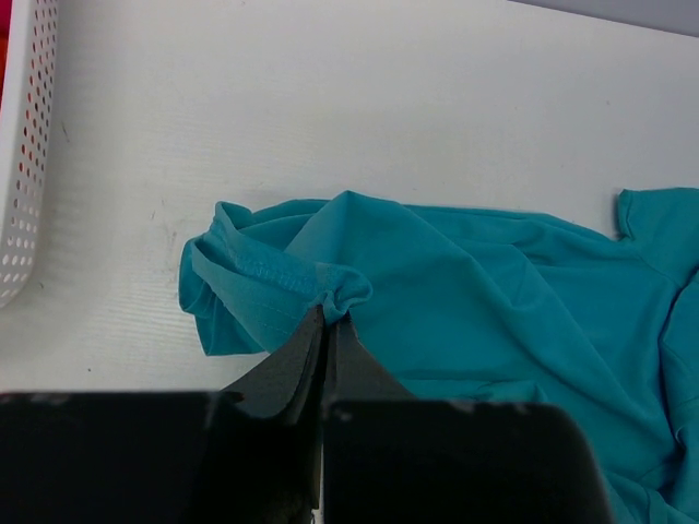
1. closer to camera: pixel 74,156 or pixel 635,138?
Pixel 74,156
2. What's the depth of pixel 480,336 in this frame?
~13.5 inches
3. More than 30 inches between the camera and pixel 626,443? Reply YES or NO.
NO
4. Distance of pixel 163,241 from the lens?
~12.6 inches
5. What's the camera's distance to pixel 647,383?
~14.0 inches
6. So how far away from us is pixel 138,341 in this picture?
~12.1 inches
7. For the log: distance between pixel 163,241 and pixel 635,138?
~17.2 inches
